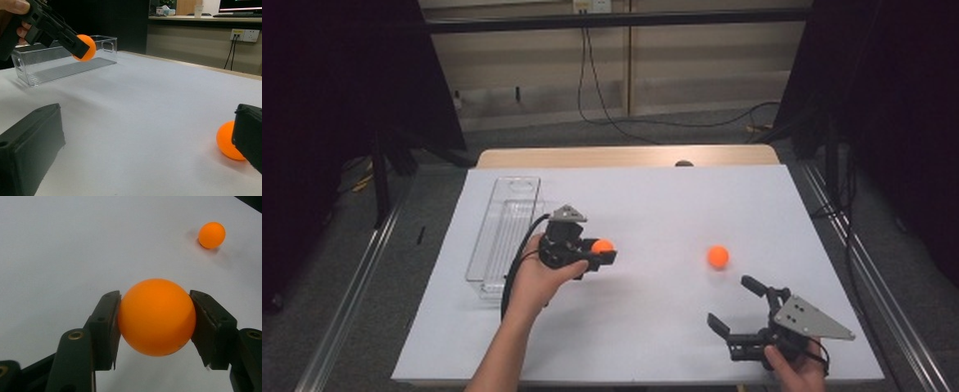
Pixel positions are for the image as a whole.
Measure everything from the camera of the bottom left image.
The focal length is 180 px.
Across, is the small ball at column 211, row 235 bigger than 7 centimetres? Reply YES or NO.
NO.
